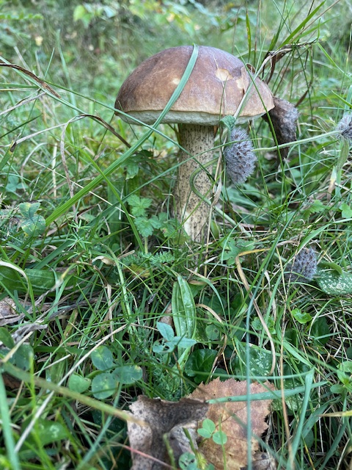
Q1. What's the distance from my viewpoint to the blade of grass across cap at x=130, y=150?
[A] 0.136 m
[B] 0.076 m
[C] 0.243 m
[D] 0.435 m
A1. [C]

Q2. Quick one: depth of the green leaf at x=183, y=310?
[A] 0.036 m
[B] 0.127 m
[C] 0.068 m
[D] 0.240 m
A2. [D]

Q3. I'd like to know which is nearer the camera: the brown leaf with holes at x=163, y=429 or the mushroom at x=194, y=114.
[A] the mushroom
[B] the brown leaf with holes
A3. [B]

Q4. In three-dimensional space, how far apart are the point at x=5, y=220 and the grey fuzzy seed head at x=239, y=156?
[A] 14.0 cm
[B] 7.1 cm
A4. [A]

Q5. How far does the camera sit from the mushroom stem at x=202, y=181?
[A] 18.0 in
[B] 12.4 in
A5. [B]

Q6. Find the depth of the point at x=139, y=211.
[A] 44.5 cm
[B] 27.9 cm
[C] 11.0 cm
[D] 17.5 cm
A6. [B]

